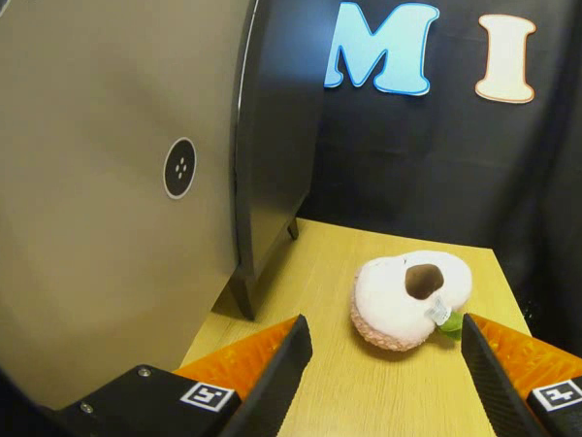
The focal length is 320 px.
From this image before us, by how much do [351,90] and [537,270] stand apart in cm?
79.2

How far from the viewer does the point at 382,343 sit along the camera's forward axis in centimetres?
35.8

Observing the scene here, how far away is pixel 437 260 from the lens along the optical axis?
0.435 meters

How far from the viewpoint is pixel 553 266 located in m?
0.613

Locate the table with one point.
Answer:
(367, 428)

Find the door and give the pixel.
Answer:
(83, 145)

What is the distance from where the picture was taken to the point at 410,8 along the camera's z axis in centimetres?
59.8

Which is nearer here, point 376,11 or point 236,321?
point 236,321

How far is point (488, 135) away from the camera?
0.645m

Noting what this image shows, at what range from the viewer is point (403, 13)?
0.609 metres

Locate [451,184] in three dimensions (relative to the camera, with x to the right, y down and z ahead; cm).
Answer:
(40.9, -9.6, 71.6)

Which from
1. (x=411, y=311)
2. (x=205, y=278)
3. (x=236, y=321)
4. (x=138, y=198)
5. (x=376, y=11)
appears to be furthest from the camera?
(x=376, y=11)

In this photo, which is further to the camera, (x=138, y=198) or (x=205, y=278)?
(x=205, y=278)

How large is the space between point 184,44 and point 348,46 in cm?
66.9

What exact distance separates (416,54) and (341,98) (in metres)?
0.236

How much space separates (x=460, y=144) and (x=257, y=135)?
613 millimetres

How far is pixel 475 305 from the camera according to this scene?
451mm

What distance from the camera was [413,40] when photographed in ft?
2.054

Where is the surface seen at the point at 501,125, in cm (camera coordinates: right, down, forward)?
(52.9, -26.6, 62.6)
